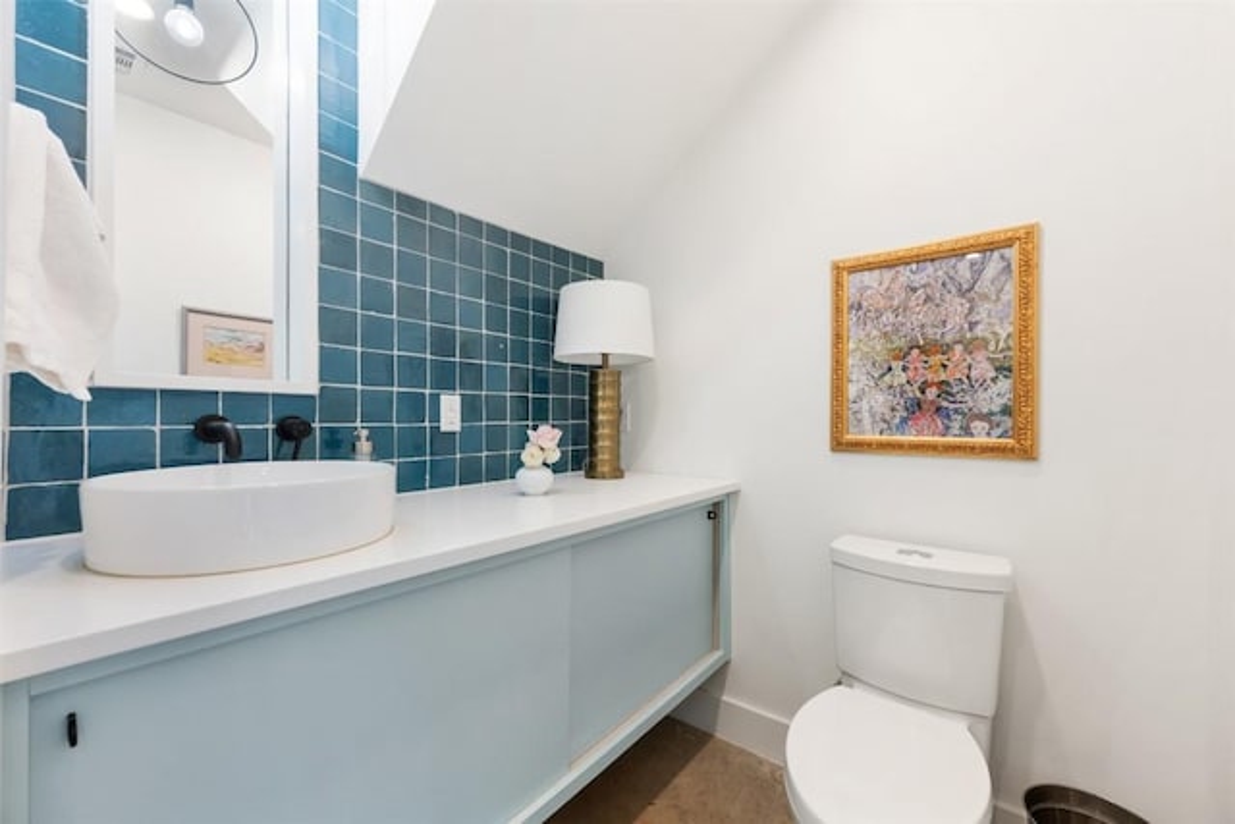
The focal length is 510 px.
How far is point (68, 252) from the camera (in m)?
0.672
